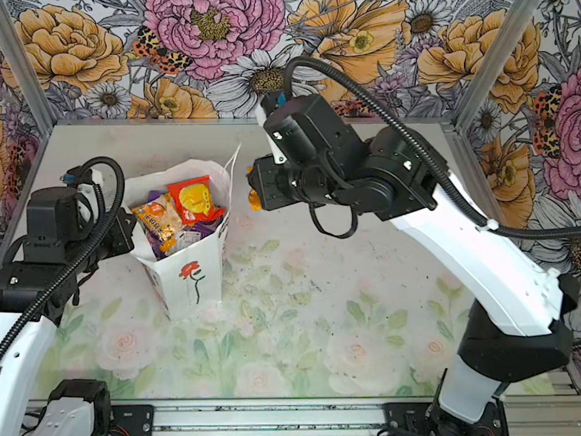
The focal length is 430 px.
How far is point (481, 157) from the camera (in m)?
1.20
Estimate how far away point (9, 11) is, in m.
0.99
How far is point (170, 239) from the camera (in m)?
0.77
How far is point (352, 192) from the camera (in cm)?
40.9
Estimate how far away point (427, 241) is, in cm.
43.0
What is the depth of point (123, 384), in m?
0.80
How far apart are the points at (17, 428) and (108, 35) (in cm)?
84.4
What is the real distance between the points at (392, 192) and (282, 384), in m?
0.56
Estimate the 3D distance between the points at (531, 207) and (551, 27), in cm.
40.0
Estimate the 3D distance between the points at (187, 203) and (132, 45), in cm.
49.6
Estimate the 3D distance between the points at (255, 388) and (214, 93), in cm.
72.7
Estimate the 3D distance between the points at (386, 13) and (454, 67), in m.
0.27
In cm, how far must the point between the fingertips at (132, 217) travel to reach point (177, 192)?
9.2
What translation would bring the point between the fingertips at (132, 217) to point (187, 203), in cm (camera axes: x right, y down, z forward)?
9.1, -2.2, 3.3
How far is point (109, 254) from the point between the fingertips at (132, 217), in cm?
10.4
